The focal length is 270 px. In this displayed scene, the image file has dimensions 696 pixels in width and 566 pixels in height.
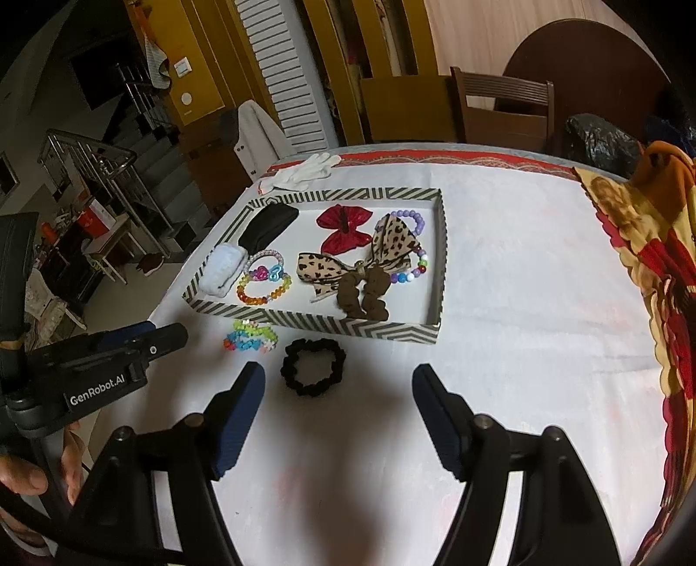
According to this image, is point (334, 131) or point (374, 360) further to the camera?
point (334, 131)

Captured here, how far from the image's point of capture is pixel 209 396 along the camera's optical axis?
0.871 feet

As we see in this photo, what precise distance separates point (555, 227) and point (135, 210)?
2.513 m

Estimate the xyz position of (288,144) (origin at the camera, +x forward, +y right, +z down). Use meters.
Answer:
(0.981, -0.204, -0.648)

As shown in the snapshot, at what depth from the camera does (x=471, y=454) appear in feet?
0.209

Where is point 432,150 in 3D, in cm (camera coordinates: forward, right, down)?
(50.1, 21.3, -32.6)

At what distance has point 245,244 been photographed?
38.6cm

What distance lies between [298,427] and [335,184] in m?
0.421

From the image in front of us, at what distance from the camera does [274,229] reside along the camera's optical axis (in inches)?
15.75

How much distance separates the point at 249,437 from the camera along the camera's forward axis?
22.8 cm

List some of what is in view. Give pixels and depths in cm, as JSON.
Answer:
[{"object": "striped tray", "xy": [313, 325], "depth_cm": 27.2}, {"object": "black scrunchie", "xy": [337, 368], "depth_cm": 24.1}]

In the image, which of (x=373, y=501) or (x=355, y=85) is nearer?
(x=373, y=501)

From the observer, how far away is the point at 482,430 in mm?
67

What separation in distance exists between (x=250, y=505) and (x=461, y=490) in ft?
0.618

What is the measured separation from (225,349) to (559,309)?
398 mm

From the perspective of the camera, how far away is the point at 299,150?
3.624 ft

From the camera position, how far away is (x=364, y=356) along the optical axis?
25.6 centimetres

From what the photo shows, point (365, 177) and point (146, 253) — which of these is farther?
point (146, 253)
